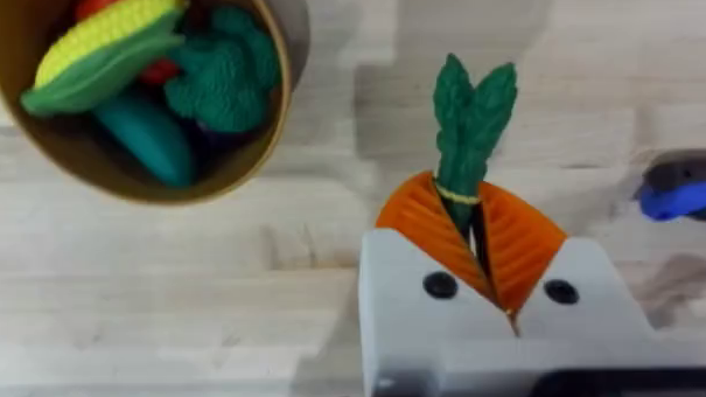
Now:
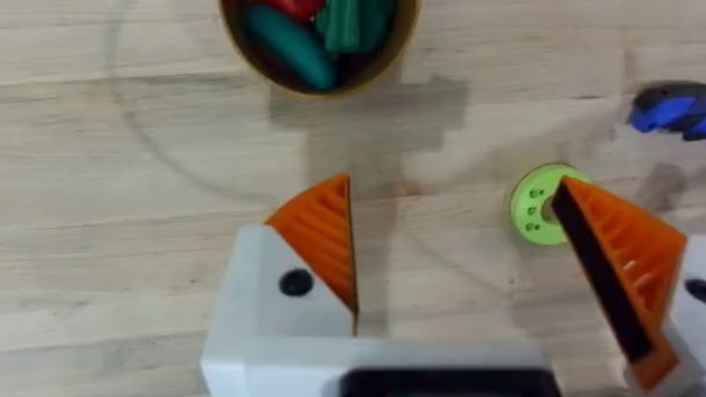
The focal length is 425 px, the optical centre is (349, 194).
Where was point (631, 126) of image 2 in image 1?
[639, 207]
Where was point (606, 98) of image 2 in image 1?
[607, 169]
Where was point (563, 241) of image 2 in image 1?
hidden
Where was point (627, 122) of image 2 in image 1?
[634, 197]
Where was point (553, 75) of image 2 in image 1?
[533, 138]
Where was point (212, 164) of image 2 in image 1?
[105, 224]
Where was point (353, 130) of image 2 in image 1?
[268, 194]
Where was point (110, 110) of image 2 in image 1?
out of view
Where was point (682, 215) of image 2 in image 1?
[702, 307]
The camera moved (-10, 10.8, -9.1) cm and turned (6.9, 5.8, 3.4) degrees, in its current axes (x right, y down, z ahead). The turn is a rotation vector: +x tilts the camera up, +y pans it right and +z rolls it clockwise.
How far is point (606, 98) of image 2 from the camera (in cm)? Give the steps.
In image 1: (607, 169)
Lens distortion: small
Corrected for the turn = (607, 169) rotated by (-6.9, -5.8, -3.4) degrees = (551, 207)
Shift in y = 207 - 98 = 109 px
Pixels from centre = 207 - 194 = 13 px
Depth = (focal length * move down - pixels from centre * move ahead) / shift = (425 * 10.8 - 13 * (-9.1)) / 109 = (4590 - (-118.3)) / 109 = 4708.3 / 109 = 43.2 cm
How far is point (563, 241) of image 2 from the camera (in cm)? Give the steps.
In image 1: hidden, so can't triangulate
Depth ~ 46.5 cm
